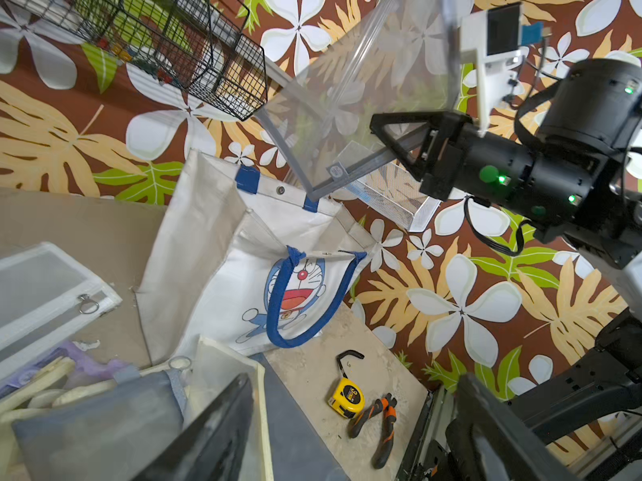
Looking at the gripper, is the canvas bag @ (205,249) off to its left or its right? To reach the canvas bag @ (205,249), the hand has to go left.
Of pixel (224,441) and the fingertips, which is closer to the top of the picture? The fingertips are closer to the top edge than pixel (224,441).
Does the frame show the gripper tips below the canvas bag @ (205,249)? Yes.
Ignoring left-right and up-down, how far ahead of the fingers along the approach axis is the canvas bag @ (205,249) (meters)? The fingertips would come level with the canvas bag @ (205,249) after a forward move of 0.243 meters.
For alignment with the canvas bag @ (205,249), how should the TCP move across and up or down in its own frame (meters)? To line the gripper up with the canvas bag @ (205,249) in its own frame, it should move 0.194 meters left and 0.082 meters down.
